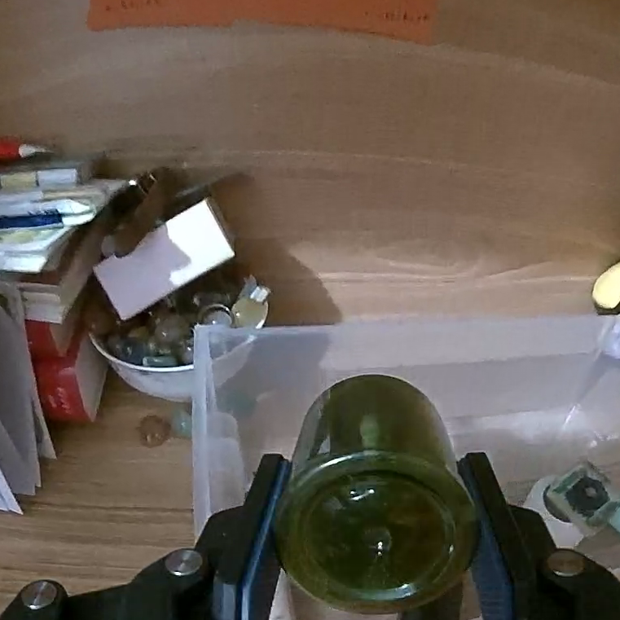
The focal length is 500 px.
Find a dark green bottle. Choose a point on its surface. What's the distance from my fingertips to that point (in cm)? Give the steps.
Where the fingertips would meet: pixel (375, 472), depth ≈ 13.1 cm
Dark green bottle: pixel (374, 522), depth ≈ 9.3 cm
Ahead = object depth − fingertip depth = 9.3 − 13.1 = -3.8 cm
Right of the fingertips ≈ 0.0 cm
Down from the fingertips ≈ 0.0 cm
Total distance = √(ahead² + right² + down²) = √((-3.8)² + 0.0² + 0.0²) = 3.8 cm
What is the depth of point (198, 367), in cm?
20.7
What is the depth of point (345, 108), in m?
0.284
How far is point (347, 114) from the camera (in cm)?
28.7
